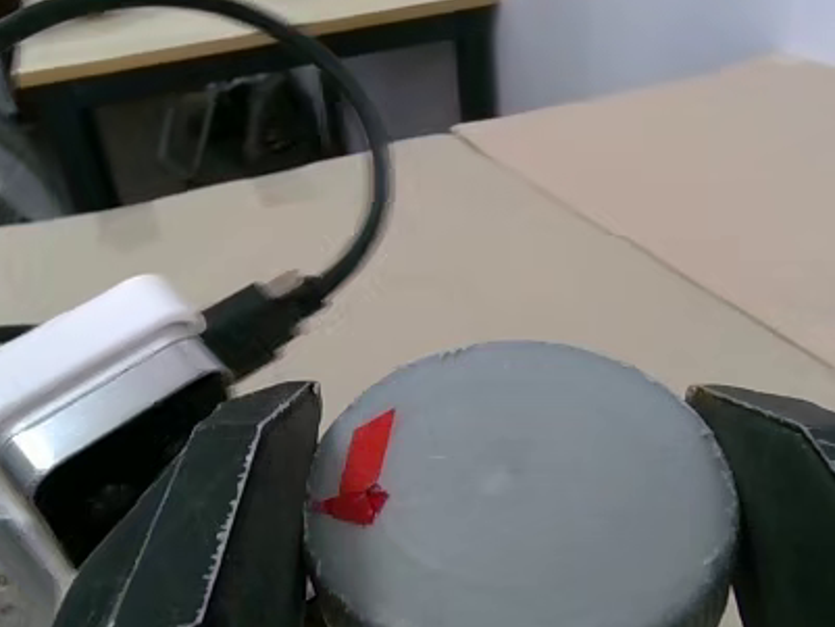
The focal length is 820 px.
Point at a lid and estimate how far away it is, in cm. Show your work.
Location: (517, 525)
Edge pixels: (305, 534), (736, 534)
Size in the image = 736 - 305 = 431 px
Actual size ~ 4.4 cm
Depth = focal length * actual size / size in the image = 820 * 4.4 / 431 = 8.4 cm
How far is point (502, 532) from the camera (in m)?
0.083
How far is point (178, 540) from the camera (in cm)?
6.5
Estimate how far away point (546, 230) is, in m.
0.557
